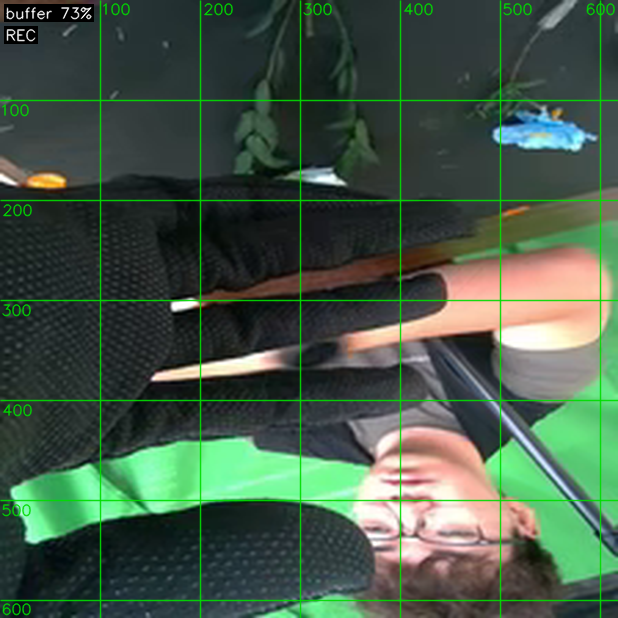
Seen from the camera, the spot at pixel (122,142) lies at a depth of 7.5 inches.
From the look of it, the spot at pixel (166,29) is 5.7 inches from the camera.
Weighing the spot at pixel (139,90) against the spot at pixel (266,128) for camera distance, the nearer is the spot at pixel (139,90).
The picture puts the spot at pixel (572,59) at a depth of 8.2 inches.
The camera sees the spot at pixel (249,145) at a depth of 8.1 inches.
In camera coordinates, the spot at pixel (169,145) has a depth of 7.9 inches.
